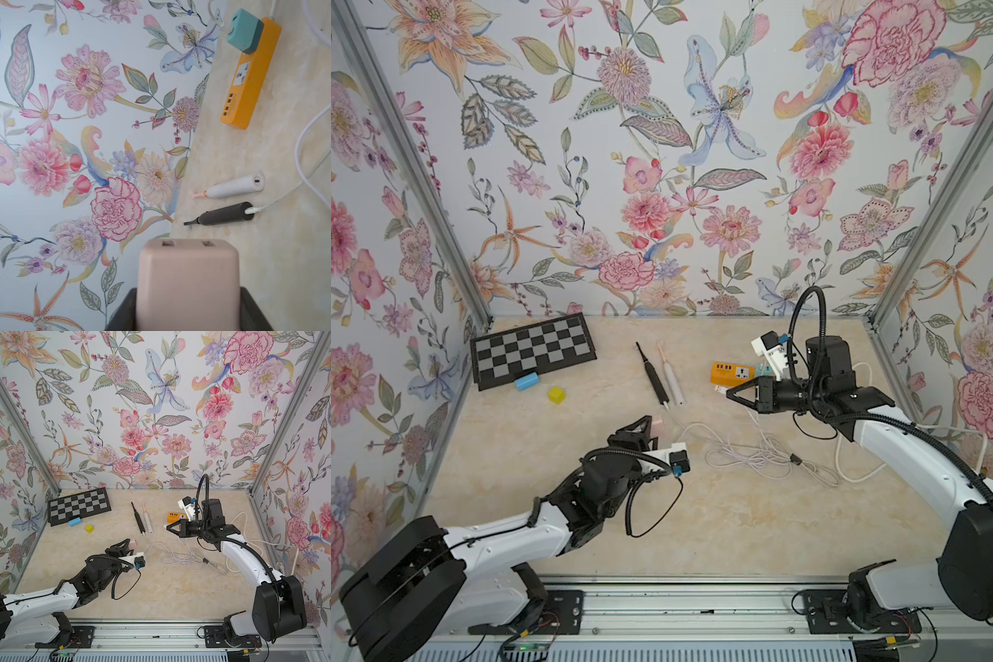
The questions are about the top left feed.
fingertip line-up move for the rounded pink USB adapter near column 186, row 290 (millimetres) = left 1, then up 20
depth of the rounded pink USB adapter near column 186, row 290 (millimetres) = 77
